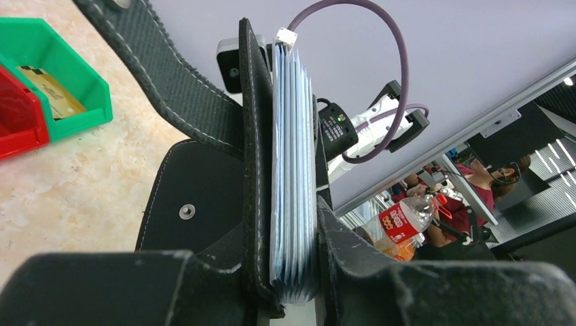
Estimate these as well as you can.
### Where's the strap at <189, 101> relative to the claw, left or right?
Going by the photo, left.

